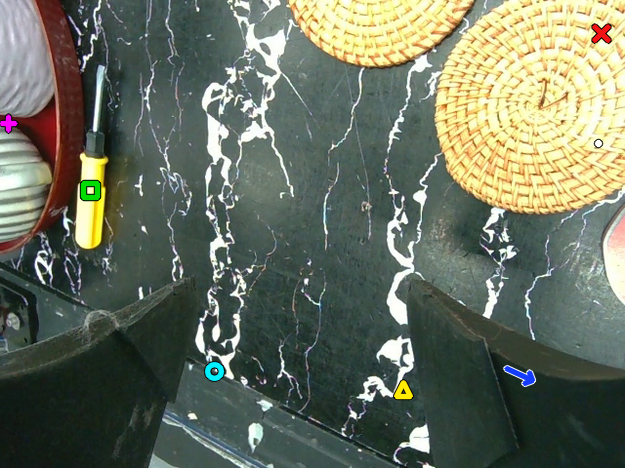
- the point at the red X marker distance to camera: 0.17 m
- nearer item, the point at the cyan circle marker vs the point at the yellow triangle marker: the point at the yellow triangle marker
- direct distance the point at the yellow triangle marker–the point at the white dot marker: 0.17 m
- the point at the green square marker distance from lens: 0.33 m
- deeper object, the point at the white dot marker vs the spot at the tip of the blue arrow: the point at the white dot marker
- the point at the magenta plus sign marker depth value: 0.34 m
